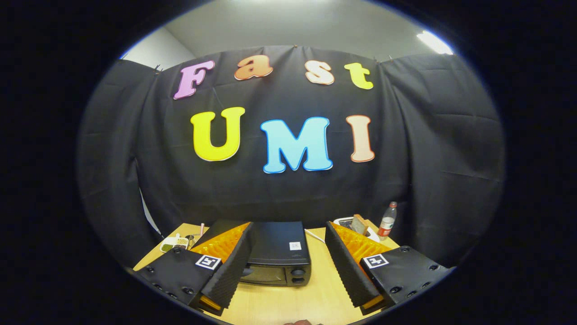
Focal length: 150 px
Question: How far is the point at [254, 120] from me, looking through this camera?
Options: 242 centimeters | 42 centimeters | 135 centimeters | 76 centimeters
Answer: 76 centimeters

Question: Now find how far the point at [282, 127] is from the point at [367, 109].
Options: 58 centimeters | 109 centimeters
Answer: 58 centimeters

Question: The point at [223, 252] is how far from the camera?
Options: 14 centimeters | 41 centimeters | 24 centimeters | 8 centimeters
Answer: 8 centimeters

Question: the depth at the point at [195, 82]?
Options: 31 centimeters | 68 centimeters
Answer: 68 centimeters

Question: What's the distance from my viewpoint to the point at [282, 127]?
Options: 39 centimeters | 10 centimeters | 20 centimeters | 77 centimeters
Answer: 77 centimeters

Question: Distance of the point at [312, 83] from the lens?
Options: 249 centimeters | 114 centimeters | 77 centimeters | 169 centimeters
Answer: 77 centimeters

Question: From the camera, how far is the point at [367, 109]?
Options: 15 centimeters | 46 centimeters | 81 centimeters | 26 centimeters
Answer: 81 centimeters

